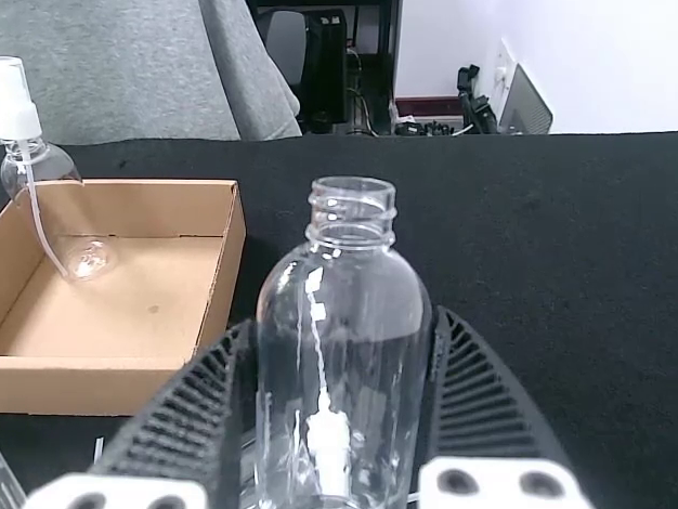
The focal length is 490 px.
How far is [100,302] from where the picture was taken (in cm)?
33.1

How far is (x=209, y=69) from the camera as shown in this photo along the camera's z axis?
461 millimetres

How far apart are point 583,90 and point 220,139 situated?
0.80 metres

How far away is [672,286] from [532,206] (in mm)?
108

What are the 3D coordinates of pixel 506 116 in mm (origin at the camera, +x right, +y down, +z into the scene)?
(459, -380, 1359)

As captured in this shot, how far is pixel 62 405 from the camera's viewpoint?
0.858 ft

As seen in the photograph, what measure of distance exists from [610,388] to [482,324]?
3.00 inches

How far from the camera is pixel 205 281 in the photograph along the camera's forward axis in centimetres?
34.1

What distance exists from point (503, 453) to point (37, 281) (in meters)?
0.35

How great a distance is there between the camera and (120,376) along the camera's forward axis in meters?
0.24

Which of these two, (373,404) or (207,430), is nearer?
(207,430)

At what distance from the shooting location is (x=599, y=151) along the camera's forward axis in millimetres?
439

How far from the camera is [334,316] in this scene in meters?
0.12

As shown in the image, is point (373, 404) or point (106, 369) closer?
point (373, 404)

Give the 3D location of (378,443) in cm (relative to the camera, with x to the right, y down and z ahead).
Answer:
(1.0, 4.7, 12.2)

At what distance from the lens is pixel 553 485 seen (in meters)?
0.08

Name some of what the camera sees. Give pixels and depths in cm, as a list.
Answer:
- white wall [597,62]: 92.7 cm
- open-necked bottle [348,269]: 11.8 cm

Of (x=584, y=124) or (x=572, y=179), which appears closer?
(x=572, y=179)
